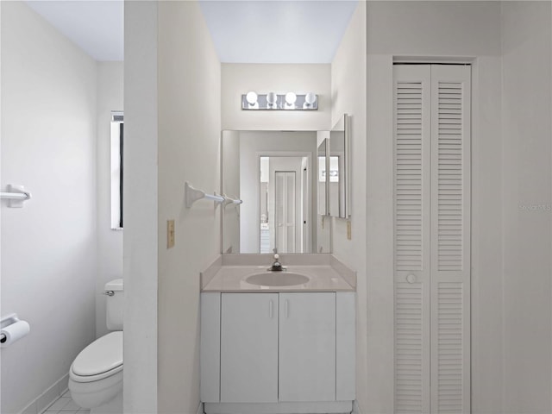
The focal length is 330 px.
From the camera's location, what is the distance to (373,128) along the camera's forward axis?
1732 millimetres

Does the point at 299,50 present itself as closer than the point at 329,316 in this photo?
No

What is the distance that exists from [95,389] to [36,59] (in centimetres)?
196

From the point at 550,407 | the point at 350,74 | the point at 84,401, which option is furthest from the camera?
the point at 350,74

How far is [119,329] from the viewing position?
2387 mm

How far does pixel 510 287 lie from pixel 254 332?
1398mm

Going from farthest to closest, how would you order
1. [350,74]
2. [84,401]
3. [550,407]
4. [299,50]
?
[299,50] > [350,74] > [84,401] > [550,407]

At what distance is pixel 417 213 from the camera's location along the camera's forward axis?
69.9 inches

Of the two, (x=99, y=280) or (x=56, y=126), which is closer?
(x=56, y=126)

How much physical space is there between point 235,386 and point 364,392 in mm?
737

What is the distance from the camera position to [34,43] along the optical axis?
2.01 meters

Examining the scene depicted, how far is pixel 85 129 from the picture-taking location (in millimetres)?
2484

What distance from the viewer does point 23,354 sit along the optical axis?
1.92m

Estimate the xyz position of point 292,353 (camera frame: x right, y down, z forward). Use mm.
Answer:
(99, 864, 1936)

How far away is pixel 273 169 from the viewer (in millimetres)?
2678

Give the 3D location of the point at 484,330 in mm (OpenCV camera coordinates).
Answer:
(1114, 662, 1751)

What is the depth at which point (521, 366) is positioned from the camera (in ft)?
5.30

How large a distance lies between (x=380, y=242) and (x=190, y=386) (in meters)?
1.25

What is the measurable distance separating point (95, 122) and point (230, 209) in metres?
1.26

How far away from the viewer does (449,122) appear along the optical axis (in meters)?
1.78

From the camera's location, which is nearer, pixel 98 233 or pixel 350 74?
pixel 350 74

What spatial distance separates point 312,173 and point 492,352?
1.64 m

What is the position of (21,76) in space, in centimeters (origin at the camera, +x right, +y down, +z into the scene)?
(-148, -76, 191)
